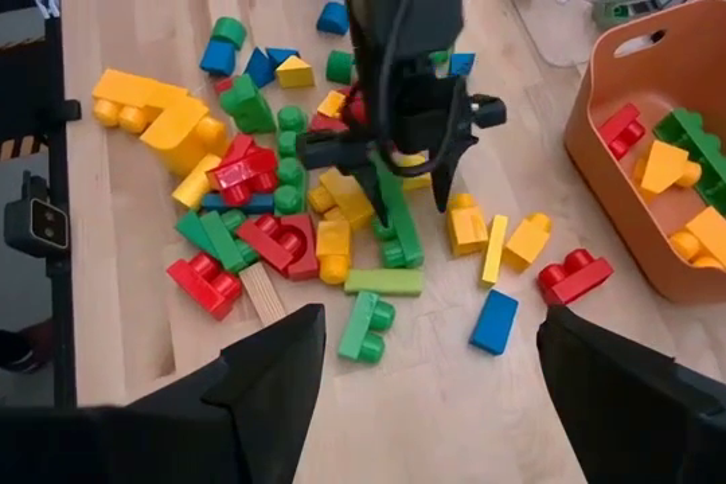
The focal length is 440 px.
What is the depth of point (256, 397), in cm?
6.4
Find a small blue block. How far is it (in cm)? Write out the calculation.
Pixel: (221, 53)
Edge pixels: (203, 55), (235, 61)
Size in the image = √((235 − 203)² + (61 − 55)²) = 33 px
Real size ≈ 3.7 cm
Distance from the camera = focal length × real size / size in the image = 440 × 3.7 / 33 = 49.3 cm
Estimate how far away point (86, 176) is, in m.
0.48
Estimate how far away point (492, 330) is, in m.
0.41
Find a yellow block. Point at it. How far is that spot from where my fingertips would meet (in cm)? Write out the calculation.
Where the fingertips would meet: at (437, 318), depth ≈ 10.9 cm
Yellow block: at (502, 221), depth ≈ 44.1 cm
Forward = object depth − fingertip depth = 44.1 − 10.9 = 33.2 cm
Right of the fingertips ≈ 9.8 cm
Down from the fingertips ≈ -4.2 cm
Total distance = √(forward² + right² + down²) = √(33.2² + 9.8² + (-4.2)²) = 34.9 cm
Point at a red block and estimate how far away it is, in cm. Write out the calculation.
Pixel: (570, 280)
Edge pixels: (542, 295), (600, 258)
Size in the image = √((600 − 542)² + (295 − 258)²) = 69 px
Real size ≈ 6.6 cm
Distance from the camera = focal length × real size / size in the image = 440 × 6.6 / 69 = 42.1 cm
